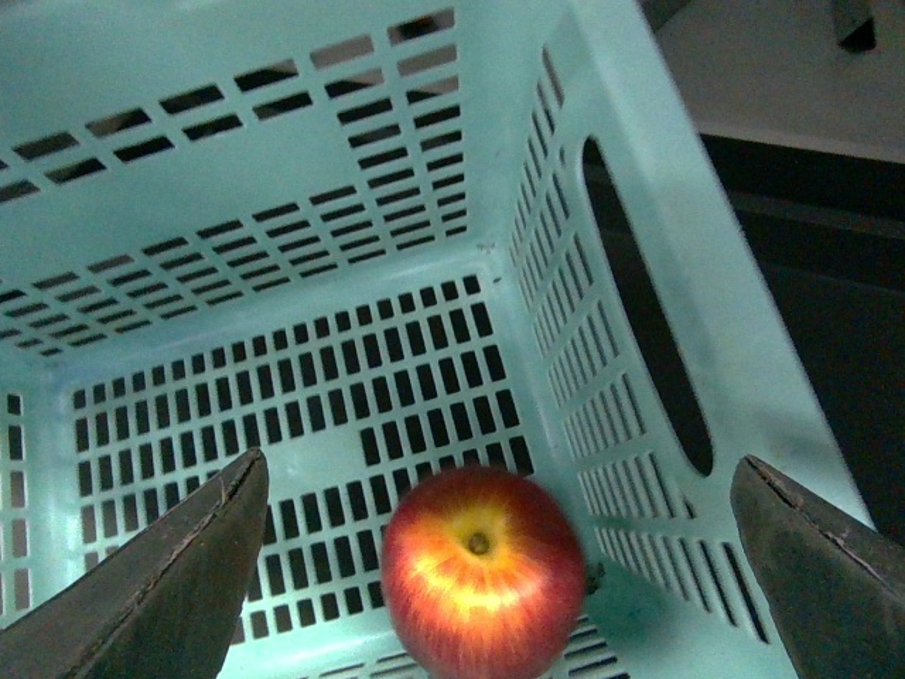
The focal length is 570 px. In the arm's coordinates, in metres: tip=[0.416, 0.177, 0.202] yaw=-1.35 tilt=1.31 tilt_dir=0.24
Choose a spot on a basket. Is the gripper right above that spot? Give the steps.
Basket: at (300, 234)
Where the gripper would land: (501, 656)
Error right in the picture ≈ -0.091 m
Error up in the picture ≈ 0.188 m
Picture right, in the arm's axes = (cos(yaw), sin(yaw)) = (cos(-1.35), sin(-1.35)) = (0.219, -0.976)
Picture up, in the arm's axes = (-sin(yaw), cos(yaw)) = (0.976, 0.219)
Move = error right × picture right + error up × picture up = -0.091 × (0.219, -0.976) + 0.188 × (0.976, 0.219) = (0.164, 0.130) m
New position = tip + move = (0.416, 0.177) + (0.164, 0.130) = (0.580, 0.307) m
Length of the move = √(0.164² + 0.130²) = 0.209 m
Lined up (within 0.02 m)? 0.209 ≥ 0.02, so no
